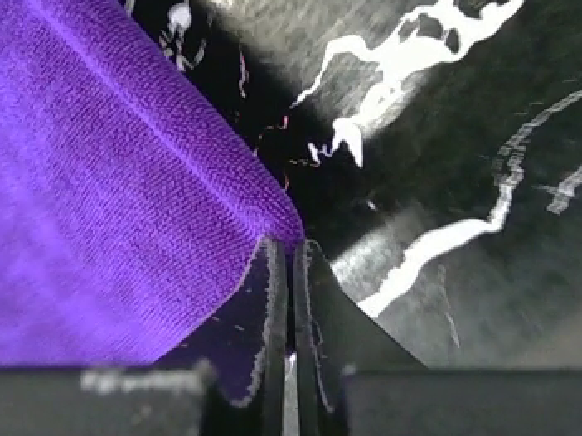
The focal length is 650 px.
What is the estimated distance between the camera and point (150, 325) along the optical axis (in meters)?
0.193

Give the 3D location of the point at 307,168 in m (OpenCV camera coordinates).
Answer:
(0.005, -0.014, 0.178)

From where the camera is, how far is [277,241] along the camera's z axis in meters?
0.148

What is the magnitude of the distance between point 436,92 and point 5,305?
15.2 cm

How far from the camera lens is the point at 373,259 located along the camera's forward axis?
0.591 feet

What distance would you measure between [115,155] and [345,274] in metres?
0.072

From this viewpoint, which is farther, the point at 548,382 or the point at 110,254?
the point at 110,254

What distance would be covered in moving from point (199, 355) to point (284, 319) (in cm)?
2.0

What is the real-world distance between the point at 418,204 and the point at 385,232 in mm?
12

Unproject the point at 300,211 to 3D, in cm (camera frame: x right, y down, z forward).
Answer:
(0.3, -0.2, 18.3)

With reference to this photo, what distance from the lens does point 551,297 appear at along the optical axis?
0.546 feet

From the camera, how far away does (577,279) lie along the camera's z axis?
16.2 centimetres

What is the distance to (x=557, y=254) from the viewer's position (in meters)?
0.162

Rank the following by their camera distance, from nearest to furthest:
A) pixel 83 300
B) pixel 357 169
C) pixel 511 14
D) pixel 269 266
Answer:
pixel 269 266, pixel 511 14, pixel 357 169, pixel 83 300

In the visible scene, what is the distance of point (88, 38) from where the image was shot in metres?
0.164

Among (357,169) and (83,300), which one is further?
(83,300)

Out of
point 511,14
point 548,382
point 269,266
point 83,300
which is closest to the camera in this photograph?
point 548,382

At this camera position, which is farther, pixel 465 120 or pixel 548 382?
pixel 465 120

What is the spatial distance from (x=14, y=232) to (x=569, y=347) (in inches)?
6.48

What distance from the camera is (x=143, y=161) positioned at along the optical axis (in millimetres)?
175

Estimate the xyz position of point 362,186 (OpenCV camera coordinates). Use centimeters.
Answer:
(1.9, -0.9, 17.4)

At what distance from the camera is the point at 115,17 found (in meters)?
0.164
